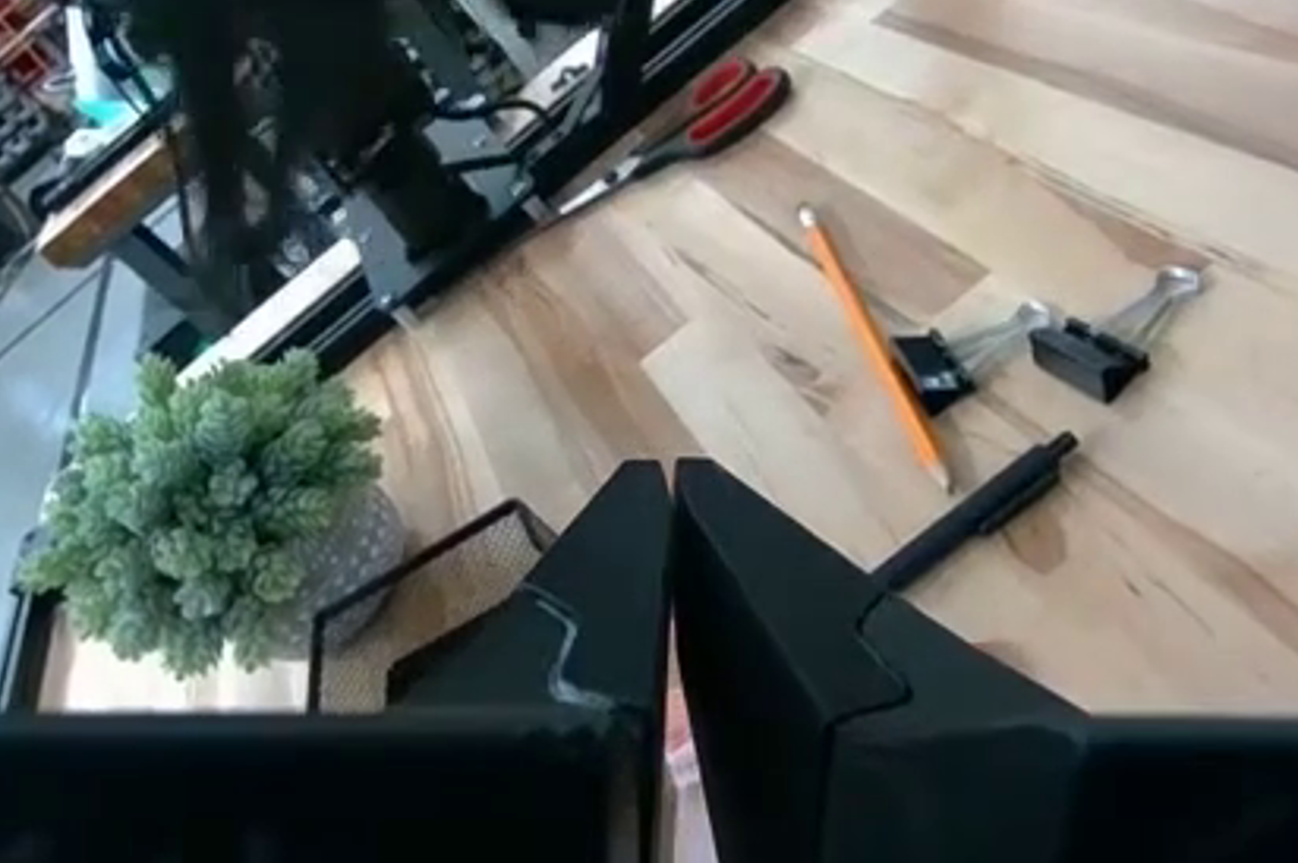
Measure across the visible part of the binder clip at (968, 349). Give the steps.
True size: about 5.7 cm
Opposite edges: (908, 379), (1049, 309)
Size in pixels = sqrt((1049 - 908)^2 + (379 - 309)^2) = 157 px
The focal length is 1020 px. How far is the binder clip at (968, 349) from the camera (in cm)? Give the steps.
Distance from the camera = focal length * true size / size in pixels = 1020 * 5.7 / 157 = 37.0 cm
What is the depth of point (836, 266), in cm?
44.8
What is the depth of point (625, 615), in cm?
7.0
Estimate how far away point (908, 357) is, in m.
0.388
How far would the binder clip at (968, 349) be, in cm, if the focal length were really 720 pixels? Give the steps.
Distance from the camera = focal length * true size / size in pixels = 720 * 5.7 / 157 = 26.1 cm
